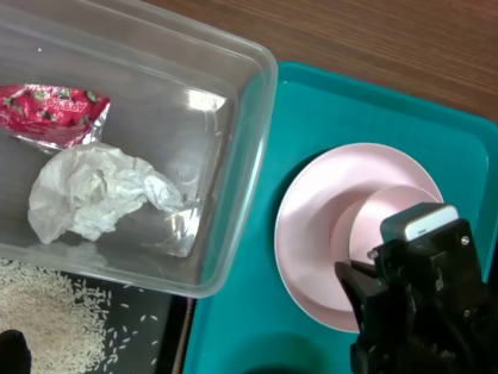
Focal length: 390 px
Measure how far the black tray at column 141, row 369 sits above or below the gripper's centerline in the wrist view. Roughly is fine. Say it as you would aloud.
Down: twenty-two centimetres
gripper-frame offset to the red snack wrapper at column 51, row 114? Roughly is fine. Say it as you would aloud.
Left: fourteen centimetres; up: zero centimetres; forward: twenty-six centimetres
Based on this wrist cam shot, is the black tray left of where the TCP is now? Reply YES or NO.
YES
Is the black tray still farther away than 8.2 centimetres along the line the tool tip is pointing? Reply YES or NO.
YES
